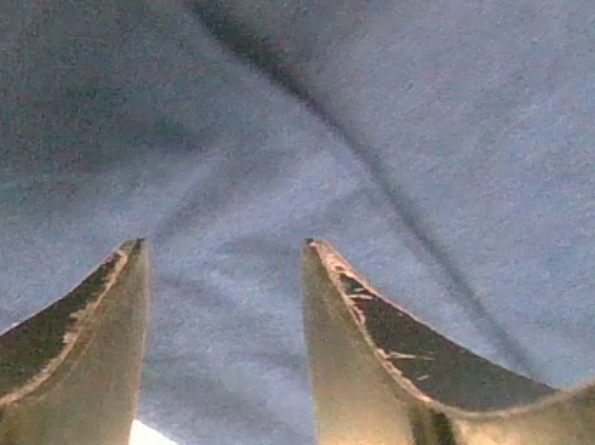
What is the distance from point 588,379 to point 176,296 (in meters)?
0.141

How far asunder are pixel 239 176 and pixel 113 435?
0.081m

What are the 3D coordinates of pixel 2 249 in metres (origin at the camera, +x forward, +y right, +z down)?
(0.164, -0.074, 0.007)

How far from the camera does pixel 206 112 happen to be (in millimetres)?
160

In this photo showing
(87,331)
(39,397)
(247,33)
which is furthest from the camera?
(247,33)

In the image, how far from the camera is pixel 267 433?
0.717 ft

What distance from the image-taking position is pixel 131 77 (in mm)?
152

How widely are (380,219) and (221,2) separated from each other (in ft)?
0.236

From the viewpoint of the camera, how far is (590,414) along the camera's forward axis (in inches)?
1.54

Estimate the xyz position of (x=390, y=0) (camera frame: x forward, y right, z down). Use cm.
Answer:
(15.7, 2.1, -5.2)

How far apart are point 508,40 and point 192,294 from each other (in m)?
0.105

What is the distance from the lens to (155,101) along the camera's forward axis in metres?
0.156

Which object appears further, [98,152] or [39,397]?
[98,152]

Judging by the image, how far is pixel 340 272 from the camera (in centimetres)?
12.8

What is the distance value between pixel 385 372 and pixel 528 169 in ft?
0.400

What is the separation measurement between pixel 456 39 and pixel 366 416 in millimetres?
112

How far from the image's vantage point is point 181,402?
0.205 m

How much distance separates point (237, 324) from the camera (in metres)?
0.194

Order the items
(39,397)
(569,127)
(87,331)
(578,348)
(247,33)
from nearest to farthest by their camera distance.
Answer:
(39,397), (87,331), (247,33), (569,127), (578,348)

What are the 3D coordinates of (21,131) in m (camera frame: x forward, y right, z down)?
(0.150, -0.064, -0.021)

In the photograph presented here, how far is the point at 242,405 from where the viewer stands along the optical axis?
21.0cm

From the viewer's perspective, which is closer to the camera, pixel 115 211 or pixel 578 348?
pixel 115 211
